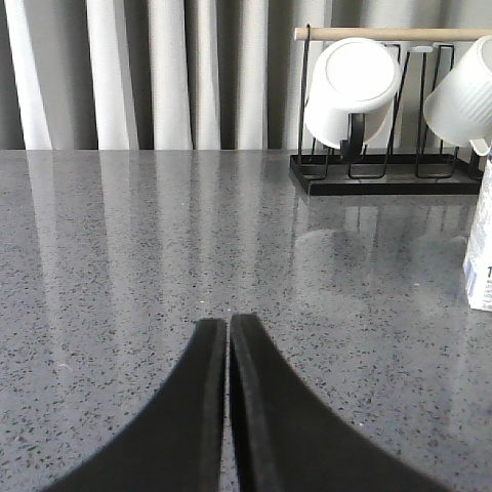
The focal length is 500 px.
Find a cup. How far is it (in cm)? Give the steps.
Pixel: (461, 108)
Endpoints: (451, 144), (481, 37)
Size in the image = sqrt((481 - 451)**2 + (144 - 37)**2) = 111 px
True size ~ 11.5 cm
Depth = focal length * true size / size in the image = 500 * 11.5 / 111 = 51.8 cm
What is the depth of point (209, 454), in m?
0.067
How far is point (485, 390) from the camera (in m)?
0.282
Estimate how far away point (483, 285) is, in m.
0.349
